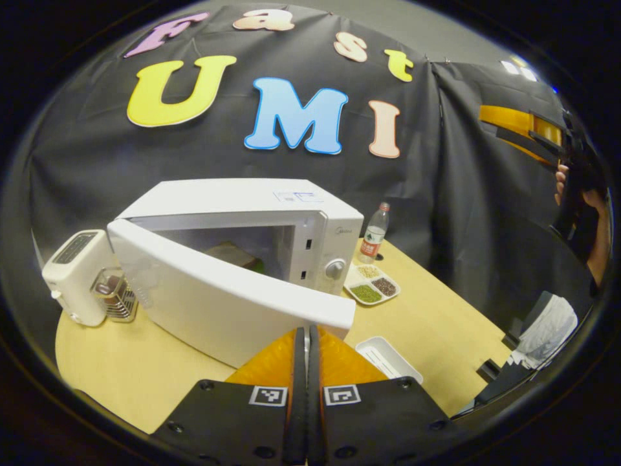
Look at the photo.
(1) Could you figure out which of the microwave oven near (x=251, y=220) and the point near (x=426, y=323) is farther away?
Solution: The point near (x=426, y=323)
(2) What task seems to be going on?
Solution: The gripper seems to be opening or closing the microwave door.
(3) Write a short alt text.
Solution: Fisheye view of a gripper facing a white microwave on a table, with colorful letters on a black curtain behind.
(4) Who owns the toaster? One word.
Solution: Unknown
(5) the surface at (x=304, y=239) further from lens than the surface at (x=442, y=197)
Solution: No
